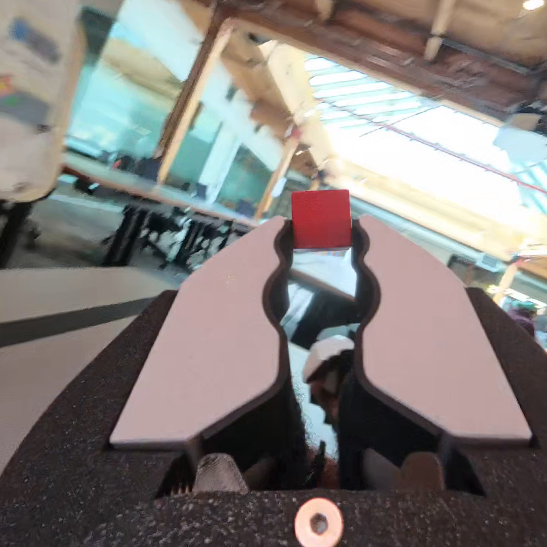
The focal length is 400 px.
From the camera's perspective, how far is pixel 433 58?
12.598ft

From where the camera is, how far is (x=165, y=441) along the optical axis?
0.068 m

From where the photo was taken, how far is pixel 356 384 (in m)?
0.073

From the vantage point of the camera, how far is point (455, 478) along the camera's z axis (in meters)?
0.063

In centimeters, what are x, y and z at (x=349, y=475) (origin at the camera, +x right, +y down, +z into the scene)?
(5.8, 14.4, 29.3)

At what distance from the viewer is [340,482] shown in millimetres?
306

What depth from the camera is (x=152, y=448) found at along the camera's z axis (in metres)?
0.068

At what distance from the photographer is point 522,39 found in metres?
3.270

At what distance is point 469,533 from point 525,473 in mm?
16

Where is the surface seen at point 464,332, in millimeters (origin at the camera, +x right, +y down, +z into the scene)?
(40, 12, 78)

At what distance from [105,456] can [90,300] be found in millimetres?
684

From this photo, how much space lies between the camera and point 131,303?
0.759 m

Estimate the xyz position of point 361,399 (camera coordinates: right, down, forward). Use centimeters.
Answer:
(1.7, 2.3, 7.4)

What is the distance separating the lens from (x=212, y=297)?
95 millimetres
